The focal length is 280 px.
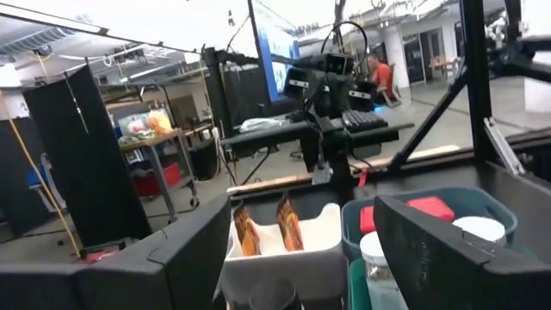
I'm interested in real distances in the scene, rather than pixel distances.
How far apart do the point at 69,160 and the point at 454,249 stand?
11.562ft

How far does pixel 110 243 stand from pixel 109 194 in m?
0.600

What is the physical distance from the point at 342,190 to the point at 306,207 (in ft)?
0.370

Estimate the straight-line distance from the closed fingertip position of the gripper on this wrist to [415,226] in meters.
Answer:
0.042

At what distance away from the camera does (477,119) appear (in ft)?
2.228

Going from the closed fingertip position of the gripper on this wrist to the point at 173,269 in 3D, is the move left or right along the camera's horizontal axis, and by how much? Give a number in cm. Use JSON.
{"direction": "left", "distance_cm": 3.3}

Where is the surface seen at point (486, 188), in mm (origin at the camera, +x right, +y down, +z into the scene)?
(429, 63, 567)

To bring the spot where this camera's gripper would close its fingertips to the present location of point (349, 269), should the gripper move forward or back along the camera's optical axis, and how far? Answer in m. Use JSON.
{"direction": "forward", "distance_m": 0.208}

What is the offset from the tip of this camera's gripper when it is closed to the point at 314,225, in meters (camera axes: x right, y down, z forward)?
(0.054, 0.100, 0.379)

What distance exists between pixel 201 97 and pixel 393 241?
18.444 feet

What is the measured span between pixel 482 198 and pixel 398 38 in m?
4.277

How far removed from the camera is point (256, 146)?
1.194 m

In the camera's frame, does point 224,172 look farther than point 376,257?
Yes

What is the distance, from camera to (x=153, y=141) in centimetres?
286.0

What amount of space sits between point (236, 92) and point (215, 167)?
354.7 cm

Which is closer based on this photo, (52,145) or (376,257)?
(376,257)

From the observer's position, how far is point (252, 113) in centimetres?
141.1

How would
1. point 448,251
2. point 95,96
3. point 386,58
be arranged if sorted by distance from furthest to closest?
point 386,58
point 95,96
point 448,251

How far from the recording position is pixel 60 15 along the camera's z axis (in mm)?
2623

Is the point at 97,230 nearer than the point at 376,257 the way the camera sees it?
No

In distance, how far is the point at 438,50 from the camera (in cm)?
399.7

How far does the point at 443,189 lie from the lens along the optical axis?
17.42 inches

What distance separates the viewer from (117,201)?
8.986 ft

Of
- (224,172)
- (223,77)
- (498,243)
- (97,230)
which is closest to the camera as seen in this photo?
(498,243)

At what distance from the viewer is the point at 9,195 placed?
3.910 m

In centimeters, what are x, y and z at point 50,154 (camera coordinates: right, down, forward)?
(-239.3, -3.0, 289.9)

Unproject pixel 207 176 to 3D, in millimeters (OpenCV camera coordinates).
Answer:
(-1166, 311, 4645)
